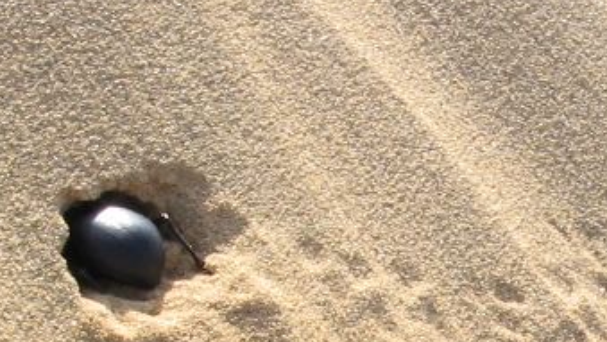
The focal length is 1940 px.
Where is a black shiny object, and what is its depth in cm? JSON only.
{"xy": [113, 244], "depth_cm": 29.4}
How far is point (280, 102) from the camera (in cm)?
32.4
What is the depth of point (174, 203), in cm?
30.8
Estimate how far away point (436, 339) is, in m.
0.314
